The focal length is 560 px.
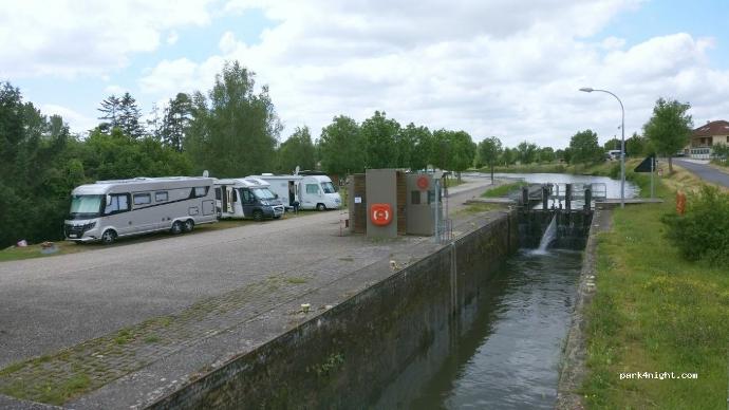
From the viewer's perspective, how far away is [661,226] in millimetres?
21859

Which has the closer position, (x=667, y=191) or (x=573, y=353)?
(x=573, y=353)

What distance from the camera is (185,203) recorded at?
2431 cm

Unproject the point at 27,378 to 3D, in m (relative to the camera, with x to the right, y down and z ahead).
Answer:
(-3.86, 1.99, 6.47)

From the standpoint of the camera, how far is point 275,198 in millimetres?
30625

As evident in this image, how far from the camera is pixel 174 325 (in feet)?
28.7

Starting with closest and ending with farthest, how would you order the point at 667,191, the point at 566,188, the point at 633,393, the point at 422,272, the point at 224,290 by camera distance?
the point at 633,393 → the point at 224,290 → the point at 422,272 → the point at 566,188 → the point at 667,191

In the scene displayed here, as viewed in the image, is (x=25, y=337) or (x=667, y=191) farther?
(x=667, y=191)

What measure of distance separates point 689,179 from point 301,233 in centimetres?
3704

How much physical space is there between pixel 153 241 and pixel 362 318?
13.8 m

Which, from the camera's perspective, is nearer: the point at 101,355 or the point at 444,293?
the point at 101,355

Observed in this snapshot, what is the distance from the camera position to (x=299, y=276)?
12.7 m

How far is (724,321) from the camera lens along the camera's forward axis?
9.07m

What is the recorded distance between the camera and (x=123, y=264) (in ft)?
48.9

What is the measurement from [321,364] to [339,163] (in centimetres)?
4481

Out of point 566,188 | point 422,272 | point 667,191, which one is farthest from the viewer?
point 667,191

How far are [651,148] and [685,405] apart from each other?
178 ft

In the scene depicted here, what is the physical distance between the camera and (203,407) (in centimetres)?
623

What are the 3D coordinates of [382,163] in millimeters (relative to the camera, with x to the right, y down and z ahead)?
(1845, -4165, 56344)

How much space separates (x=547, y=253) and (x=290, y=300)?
21595mm

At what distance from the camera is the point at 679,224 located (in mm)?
15492

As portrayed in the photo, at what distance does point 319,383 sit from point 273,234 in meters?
13.6

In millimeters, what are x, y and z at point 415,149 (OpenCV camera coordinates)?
(5730, -6202, 63125)
